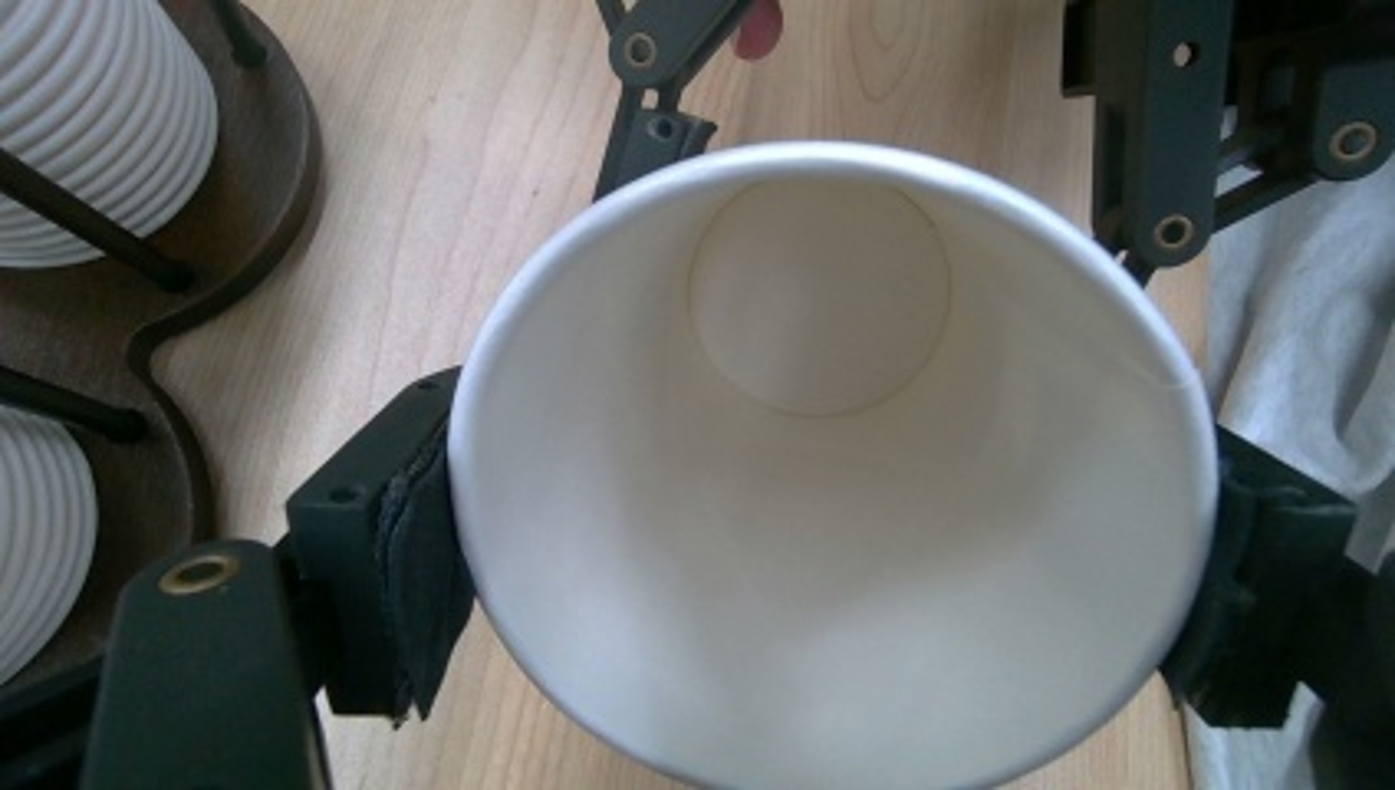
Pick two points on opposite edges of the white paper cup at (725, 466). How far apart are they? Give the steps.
Real size ≈ 7.5 cm
Edge pixels: (452, 472), (1212, 457)
Apparent size = √((1212 - 452)² + (472 - 457)²) = 760 px
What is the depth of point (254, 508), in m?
0.17
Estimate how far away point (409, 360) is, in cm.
18.9
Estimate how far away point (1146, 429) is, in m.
0.07
